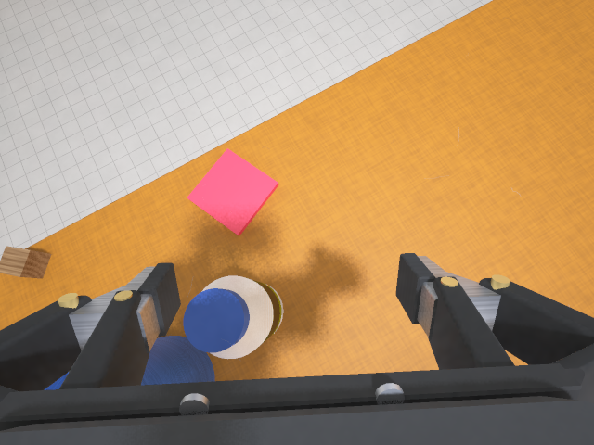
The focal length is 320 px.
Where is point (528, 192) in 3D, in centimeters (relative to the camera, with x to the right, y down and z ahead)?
(19.9, -2.6, 27.2)

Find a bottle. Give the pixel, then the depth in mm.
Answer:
[232, 317], 153 mm

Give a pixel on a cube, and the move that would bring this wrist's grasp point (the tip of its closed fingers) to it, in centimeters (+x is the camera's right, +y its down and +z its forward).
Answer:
(23,262), offset (-22.0, 1.3, 14.5)

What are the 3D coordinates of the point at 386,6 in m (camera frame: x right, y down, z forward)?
(0.305, -0.734, 1.077)

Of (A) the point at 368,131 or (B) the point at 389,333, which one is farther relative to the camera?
(A) the point at 368,131

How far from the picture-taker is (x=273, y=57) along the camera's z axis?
105.2 centimetres

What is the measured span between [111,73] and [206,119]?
38.4 cm

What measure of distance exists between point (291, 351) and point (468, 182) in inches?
8.22

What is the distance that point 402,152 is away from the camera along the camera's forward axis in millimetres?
287

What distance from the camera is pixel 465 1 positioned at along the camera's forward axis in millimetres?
1065

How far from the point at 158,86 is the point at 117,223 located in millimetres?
936

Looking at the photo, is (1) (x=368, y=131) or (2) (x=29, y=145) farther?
(2) (x=29, y=145)

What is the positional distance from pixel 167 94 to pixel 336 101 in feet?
3.031

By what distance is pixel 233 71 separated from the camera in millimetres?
1047

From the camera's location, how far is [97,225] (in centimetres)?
28.6

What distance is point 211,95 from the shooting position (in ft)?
3.383

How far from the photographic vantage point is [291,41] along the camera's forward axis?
106.4 centimetres

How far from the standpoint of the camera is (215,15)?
110.6 centimetres

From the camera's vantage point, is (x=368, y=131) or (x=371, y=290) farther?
(x=368, y=131)

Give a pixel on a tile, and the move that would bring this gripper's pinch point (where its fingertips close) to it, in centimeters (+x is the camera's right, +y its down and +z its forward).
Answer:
(233, 191), offset (-5.3, -4.8, 16.6)
